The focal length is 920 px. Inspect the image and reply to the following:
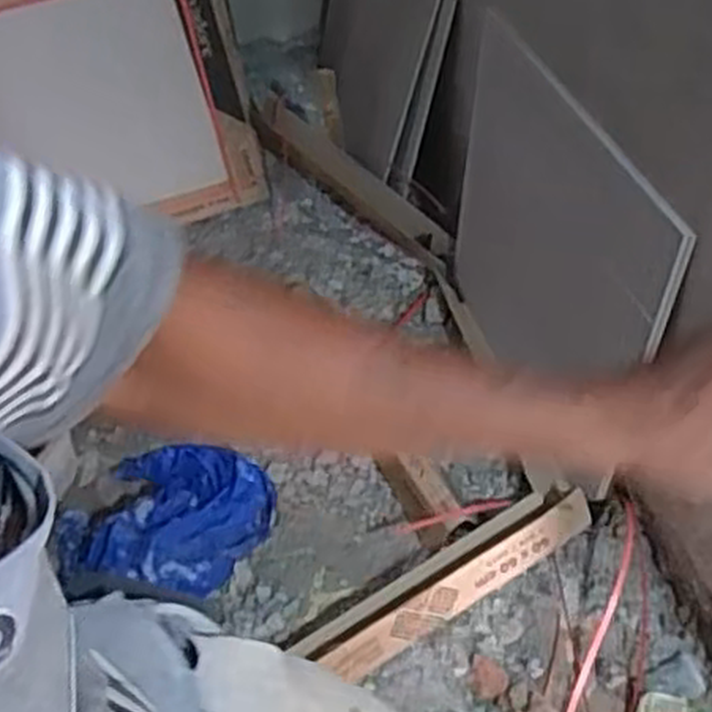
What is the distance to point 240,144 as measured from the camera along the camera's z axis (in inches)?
75.89

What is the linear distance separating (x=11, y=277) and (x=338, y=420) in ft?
0.549

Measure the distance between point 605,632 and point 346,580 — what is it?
15.70 inches

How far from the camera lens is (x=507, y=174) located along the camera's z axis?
1.611 m

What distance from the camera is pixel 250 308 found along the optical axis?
1.402 feet

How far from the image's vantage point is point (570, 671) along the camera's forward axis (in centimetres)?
132.7

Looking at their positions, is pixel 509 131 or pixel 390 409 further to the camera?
pixel 509 131

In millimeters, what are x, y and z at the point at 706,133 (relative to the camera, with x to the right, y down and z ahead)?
(408, -259, 1041)

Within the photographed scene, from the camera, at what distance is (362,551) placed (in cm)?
152.2

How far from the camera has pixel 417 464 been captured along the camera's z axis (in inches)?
59.32

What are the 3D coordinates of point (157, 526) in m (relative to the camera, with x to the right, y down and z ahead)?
(-0.311, 0.263, 1.481)

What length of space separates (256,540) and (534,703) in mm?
483

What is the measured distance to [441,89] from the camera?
1634 mm

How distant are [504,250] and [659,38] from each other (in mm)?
609

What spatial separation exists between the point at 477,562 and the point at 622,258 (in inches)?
23.81

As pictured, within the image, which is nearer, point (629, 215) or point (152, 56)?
point (629, 215)

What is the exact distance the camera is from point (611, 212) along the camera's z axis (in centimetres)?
153.5

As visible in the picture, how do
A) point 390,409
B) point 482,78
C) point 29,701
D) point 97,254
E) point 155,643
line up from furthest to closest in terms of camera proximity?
point 482,78 > point 155,643 > point 390,409 > point 97,254 > point 29,701

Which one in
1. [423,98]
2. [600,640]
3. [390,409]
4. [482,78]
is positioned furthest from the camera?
[423,98]

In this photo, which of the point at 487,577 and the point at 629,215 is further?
the point at 629,215

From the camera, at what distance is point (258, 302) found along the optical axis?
0.434 meters

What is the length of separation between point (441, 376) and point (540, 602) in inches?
41.82

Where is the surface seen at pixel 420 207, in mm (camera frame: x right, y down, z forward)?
(132, -302, 1842)
